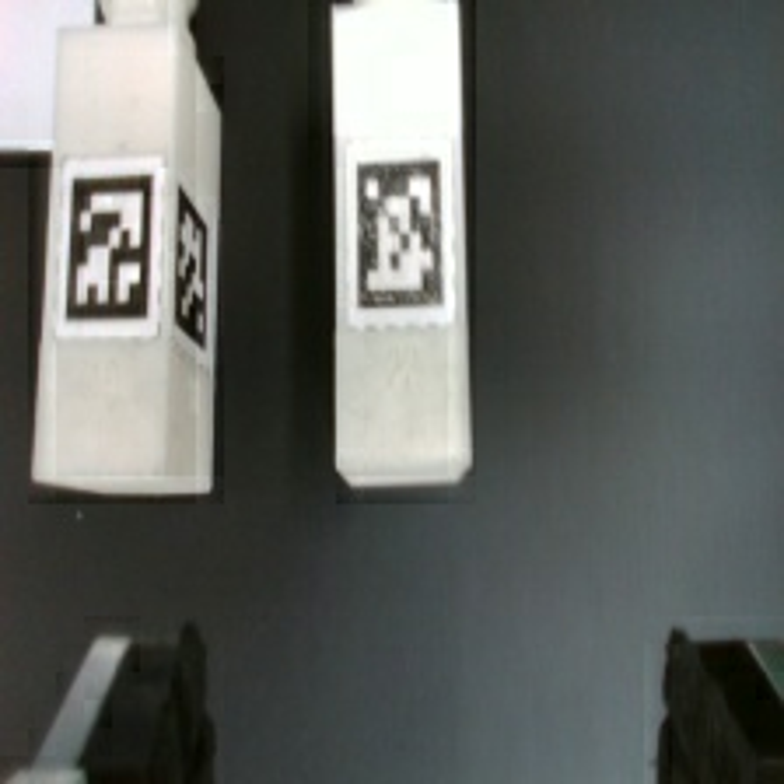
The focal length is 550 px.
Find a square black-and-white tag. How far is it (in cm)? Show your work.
Position in the image: (113, 211)
Edge pixels: (59, 246), (157, 249)
Size in the image = sqrt((157 - 59)^2 + (249 - 246)^2) = 98 px
Real size ≈ 2.3 cm
Depth = focal length * real size / size in the image = 550 * 2.3 / 98 = 12.9 cm
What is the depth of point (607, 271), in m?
0.16
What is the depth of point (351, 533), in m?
0.15
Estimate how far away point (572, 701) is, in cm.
14.5
